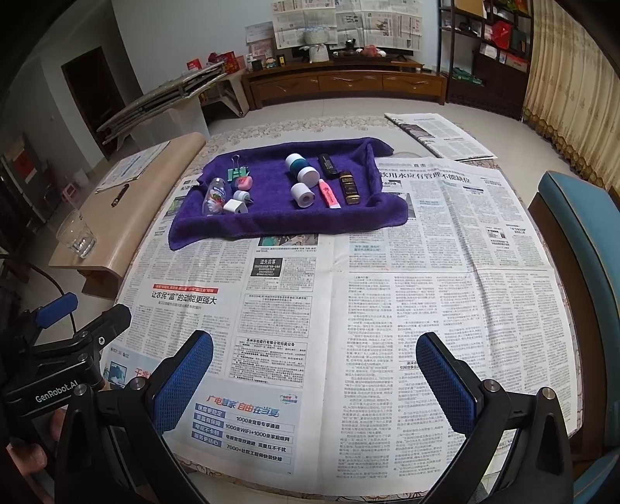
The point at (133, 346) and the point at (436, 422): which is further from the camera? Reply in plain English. The farther one is the point at (133, 346).
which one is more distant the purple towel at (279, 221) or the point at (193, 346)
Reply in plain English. The farther one is the purple towel at (279, 221).
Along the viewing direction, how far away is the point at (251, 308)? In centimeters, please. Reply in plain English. About 29.1 cm.
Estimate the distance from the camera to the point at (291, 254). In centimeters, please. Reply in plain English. I'd estimate 32.8 cm.
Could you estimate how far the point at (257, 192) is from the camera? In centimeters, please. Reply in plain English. Estimated at 41.1 cm.
